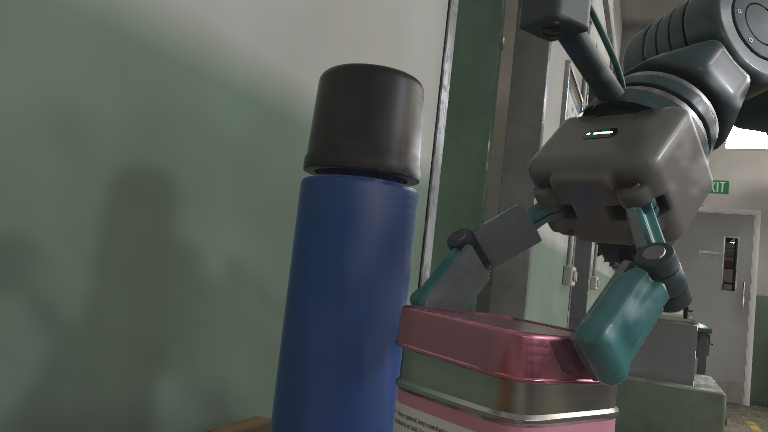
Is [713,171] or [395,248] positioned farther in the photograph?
[713,171]

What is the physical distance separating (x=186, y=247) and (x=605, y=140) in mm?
328

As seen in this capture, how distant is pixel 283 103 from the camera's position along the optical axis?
598 millimetres

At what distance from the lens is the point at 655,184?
0.911 ft

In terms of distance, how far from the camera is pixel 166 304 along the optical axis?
0.471 meters

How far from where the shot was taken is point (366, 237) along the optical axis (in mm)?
359

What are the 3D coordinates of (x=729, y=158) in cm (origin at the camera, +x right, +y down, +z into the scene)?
(383.5, -63.8, 687.0)

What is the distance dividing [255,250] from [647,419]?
1865 mm

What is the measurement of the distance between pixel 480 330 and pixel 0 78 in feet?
0.965

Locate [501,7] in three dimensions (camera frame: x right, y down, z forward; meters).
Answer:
(0.372, -0.660, 1.960)

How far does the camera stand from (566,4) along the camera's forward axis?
27.5cm

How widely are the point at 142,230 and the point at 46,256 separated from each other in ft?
0.253

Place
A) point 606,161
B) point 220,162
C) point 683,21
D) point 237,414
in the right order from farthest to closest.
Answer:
point 237,414
point 220,162
point 683,21
point 606,161

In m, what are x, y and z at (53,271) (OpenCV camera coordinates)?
(-0.202, 0.034, 0.379)

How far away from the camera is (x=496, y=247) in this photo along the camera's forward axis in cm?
32.5

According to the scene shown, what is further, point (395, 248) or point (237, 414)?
point (237, 414)

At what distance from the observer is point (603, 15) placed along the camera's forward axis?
356.4 cm

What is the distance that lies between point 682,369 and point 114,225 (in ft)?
6.849

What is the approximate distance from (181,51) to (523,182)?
1553mm

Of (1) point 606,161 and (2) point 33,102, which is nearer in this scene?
(1) point 606,161

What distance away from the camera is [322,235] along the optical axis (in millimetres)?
362

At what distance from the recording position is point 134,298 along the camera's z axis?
0.441 m

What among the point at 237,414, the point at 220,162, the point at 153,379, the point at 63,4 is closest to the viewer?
the point at 63,4
